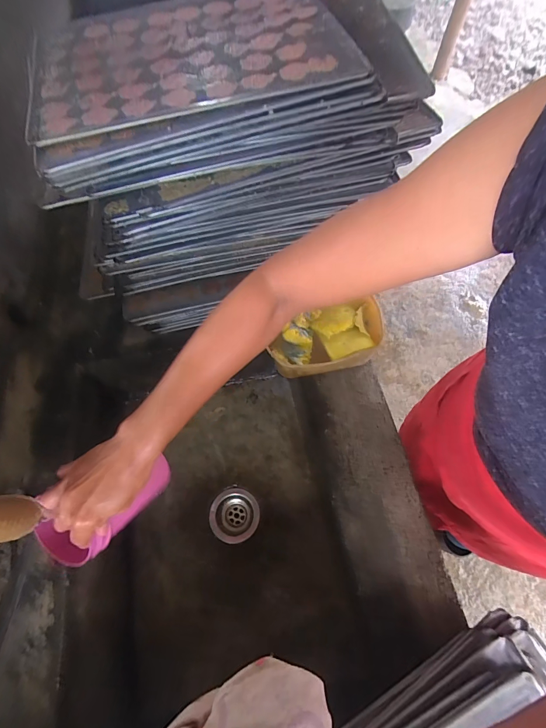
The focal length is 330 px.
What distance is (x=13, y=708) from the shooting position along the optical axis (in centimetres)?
41.6

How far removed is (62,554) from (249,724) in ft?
0.954

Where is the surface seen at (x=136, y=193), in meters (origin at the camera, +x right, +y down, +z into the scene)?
(-0.200, -0.248, 0.488)

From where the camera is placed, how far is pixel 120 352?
2.142ft

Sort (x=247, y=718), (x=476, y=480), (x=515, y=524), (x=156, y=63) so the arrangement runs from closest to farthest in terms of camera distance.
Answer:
1. (x=247, y=718)
2. (x=515, y=524)
3. (x=476, y=480)
4. (x=156, y=63)

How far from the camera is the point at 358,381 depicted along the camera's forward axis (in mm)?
602

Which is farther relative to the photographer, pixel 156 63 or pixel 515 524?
pixel 156 63

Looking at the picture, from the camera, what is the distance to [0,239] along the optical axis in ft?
2.310

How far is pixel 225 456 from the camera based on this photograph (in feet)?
2.573

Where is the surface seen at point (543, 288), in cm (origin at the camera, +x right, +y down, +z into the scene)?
(14.8, -4.0, 18.3)

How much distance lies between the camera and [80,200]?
1.496 feet

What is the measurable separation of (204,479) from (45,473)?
1.038ft

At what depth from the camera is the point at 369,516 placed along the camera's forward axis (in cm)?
50.3

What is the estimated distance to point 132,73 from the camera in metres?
0.487

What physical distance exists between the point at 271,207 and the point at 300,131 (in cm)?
11.5

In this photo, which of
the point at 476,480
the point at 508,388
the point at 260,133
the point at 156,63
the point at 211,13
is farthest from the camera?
the point at 211,13

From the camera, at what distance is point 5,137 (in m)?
0.800

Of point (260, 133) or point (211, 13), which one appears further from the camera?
point (211, 13)

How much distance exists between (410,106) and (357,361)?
37.5cm

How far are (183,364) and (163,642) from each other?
625mm

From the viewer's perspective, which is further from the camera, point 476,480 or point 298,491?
point 298,491

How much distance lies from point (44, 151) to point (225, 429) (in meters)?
0.611

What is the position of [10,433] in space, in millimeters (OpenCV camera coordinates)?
(-470, 126, 580)
